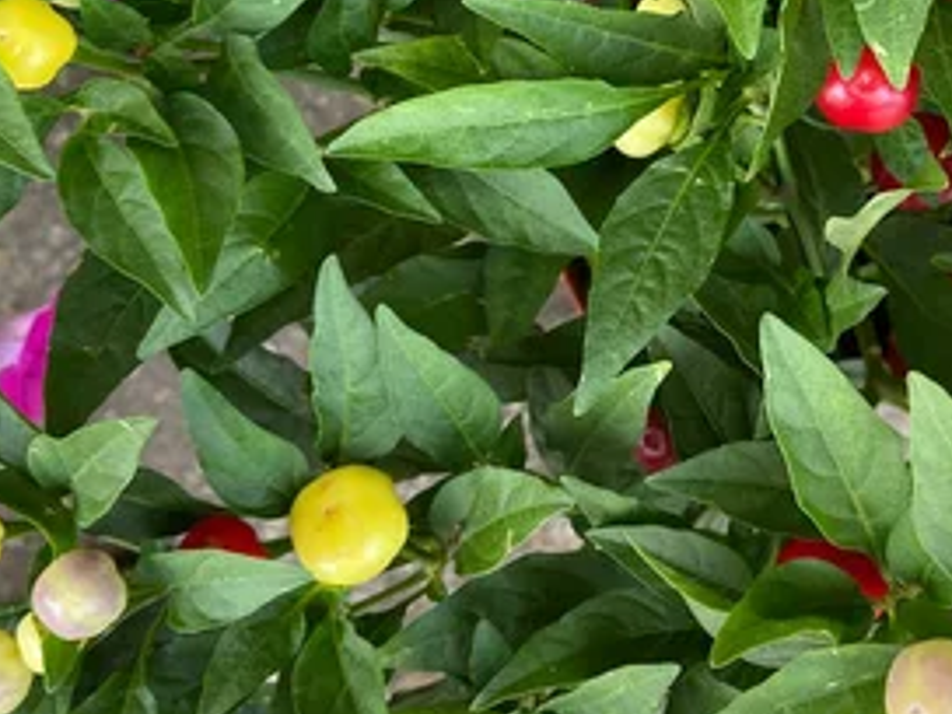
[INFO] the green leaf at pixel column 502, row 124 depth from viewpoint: 40.9 centimeters
